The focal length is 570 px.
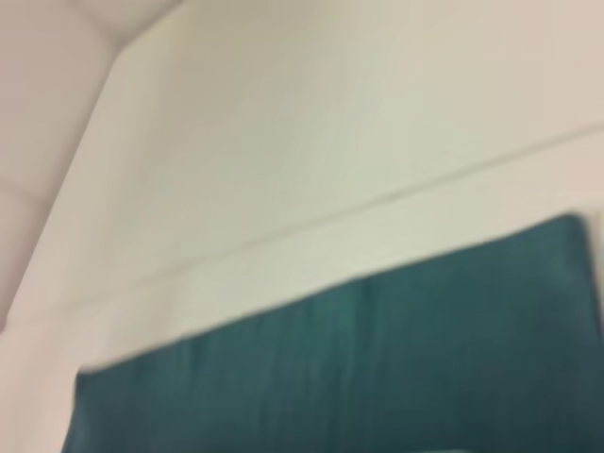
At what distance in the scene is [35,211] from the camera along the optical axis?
99.6 centimetres

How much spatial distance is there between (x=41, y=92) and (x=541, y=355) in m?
0.996

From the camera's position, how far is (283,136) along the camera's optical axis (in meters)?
0.612

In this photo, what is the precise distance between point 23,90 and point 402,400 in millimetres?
931

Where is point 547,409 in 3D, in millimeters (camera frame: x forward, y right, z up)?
(301, 125, -94)

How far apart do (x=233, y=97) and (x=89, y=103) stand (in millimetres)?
502

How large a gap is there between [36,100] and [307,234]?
0.752 metres

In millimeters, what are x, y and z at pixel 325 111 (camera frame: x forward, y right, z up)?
(582, 18, 120)

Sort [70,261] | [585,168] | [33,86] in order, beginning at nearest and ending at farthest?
[585,168] → [70,261] → [33,86]

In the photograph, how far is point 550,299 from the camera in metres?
0.328

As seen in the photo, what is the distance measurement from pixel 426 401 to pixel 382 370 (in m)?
0.041

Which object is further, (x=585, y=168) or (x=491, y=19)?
(x=491, y=19)

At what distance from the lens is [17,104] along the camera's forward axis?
1.002 m

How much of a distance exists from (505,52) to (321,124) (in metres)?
0.190

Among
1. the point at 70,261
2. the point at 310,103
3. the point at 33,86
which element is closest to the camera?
the point at 310,103

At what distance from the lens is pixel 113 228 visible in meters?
0.783

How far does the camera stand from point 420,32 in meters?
0.543

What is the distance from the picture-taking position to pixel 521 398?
31.1 cm

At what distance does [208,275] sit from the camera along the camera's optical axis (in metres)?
0.575

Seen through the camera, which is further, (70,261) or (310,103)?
(70,261)

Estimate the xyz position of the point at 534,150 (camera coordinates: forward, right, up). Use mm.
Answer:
(390, 154, 53)

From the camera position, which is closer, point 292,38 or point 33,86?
point 292,38

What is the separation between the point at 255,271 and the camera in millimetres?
528
